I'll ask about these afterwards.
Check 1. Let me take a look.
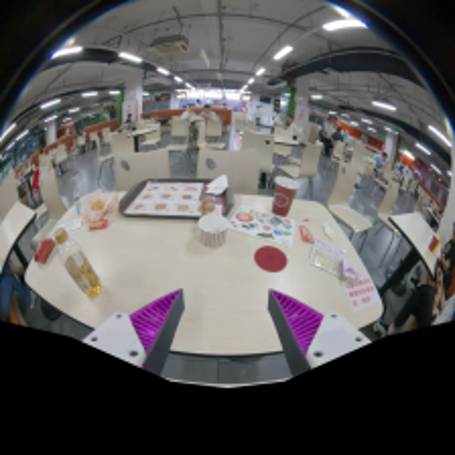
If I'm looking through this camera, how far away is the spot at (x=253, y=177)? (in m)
The scene depth at the spot at (x=253, y=177) is 1.0 m.
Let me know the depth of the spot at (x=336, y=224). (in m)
From the viewpoint of this photo, the spot at (x=336, y=224) is 0.6 m away.
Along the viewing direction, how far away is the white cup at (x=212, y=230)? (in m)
The white cup at (x=212, y=230) has a depth from the camera of 0.5 m.
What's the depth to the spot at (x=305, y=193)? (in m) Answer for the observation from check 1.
From where the picture was taken, the spot at (x=305, y=193) is about 2.7 m away.
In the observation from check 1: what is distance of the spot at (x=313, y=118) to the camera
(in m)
The estimated depth of the spot at (x=313, y=118) from the camera is 5.7 m.
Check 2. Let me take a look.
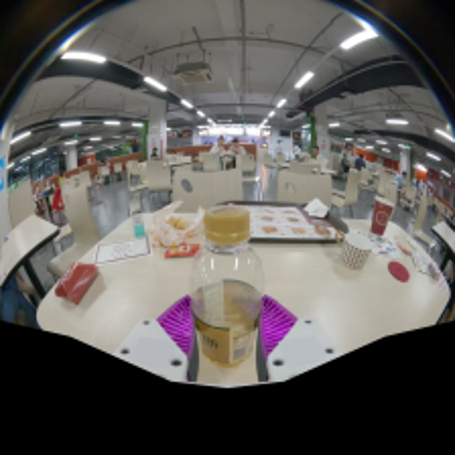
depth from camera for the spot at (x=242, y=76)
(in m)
The camera is separated from the spot at (x=242, y=76) by 3.7 m.
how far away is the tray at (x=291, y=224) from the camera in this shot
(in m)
In this image, the depth of the tray at (x=291, y=224) is roughly 0.5 m.
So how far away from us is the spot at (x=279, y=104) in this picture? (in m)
The spot at (x=279, y=104) lies at roughly 4.8 m from the camera.
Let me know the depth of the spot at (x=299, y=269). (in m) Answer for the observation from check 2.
In camera coordinates, the spot at (x=299, y=269) has a depth of 0.3 m.
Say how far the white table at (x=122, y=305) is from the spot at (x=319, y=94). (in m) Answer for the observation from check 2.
The segment joining the white table at (x=122, y=305) and the spot at (x=319, y=94) has a length of 5.8 m.
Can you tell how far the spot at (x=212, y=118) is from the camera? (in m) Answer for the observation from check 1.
The spot at (x=212, y=118) appears at a camera distance of 4.0 m.
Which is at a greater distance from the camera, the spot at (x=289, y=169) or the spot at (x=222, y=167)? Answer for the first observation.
Comparing the spot at (x=289, y=169) with the spot at (x=222, y=167), the object at greater depth is the spot at (x=289, y=169).
